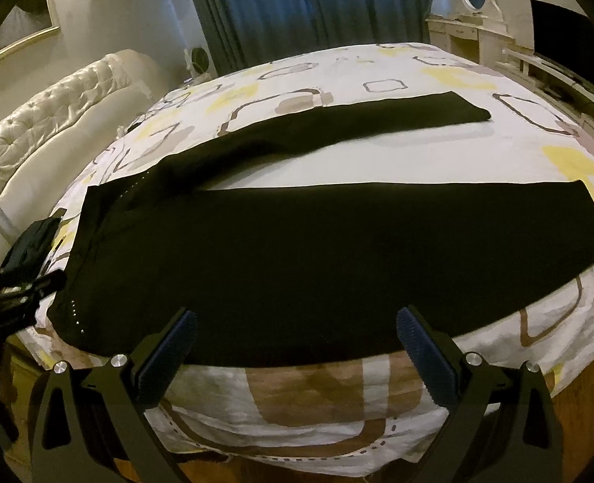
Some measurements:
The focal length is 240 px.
Operator: What's the range from the camera to the point at (241,177) (cm)? Return JSON.
Robot: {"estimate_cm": 33.6}
Operator: Distance between the point at (186,107) and the point at (176,142) please
I need it in cm. Return JSON.
Robot: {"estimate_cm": 49.3}
Operator: Tell me which of the point at (435,420) and the point at (186,107) sits nearer to the lens. Return JSON.
Robot: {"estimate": "point at (435,420)"}
